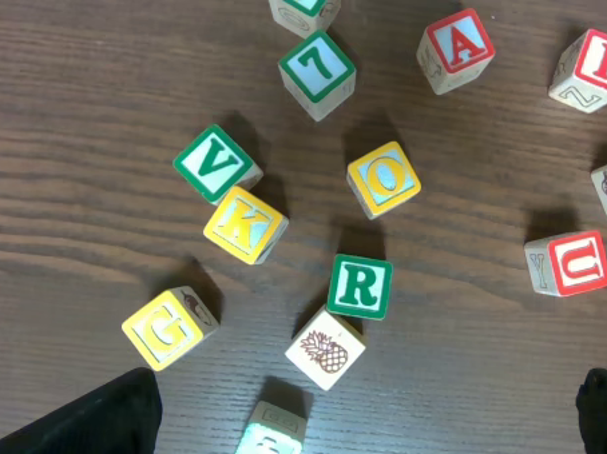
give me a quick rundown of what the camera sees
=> Wooden toy blocks with coloured letters and pictures are scattered over a dark brown wood-grain surface. Some are cut off by the edges of the frame. Black gripper fingers show at the lower left and lower right.
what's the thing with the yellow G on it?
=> It's a wooden alphabet block.
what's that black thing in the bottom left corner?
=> a gripper finger
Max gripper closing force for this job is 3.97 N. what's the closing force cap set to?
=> 3.97 N
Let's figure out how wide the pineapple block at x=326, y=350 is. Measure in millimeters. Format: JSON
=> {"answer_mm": 33}
